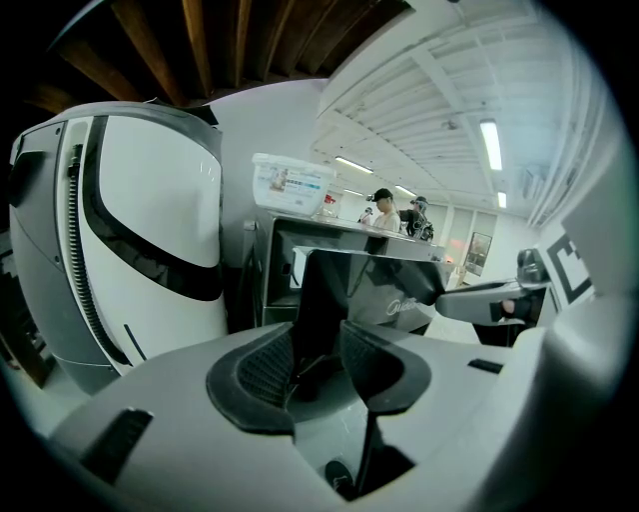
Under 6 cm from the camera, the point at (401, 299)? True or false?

False.

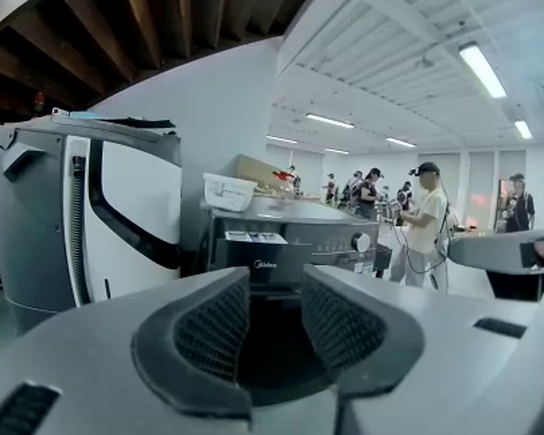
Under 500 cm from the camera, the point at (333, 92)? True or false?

True.

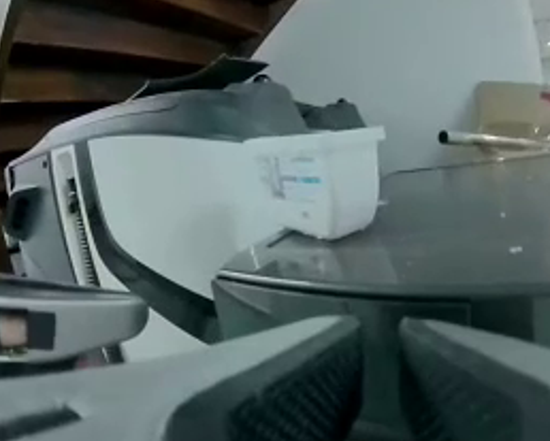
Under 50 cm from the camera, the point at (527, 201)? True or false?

True.

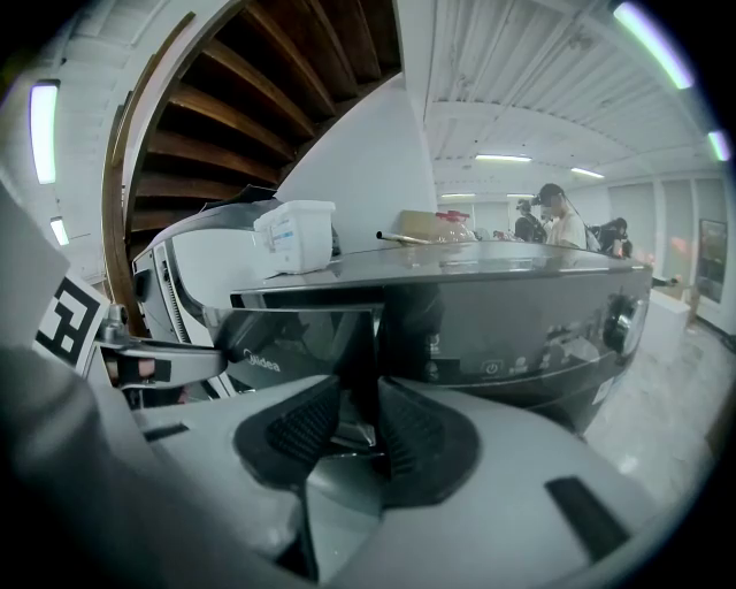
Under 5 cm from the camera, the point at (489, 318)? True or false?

False.

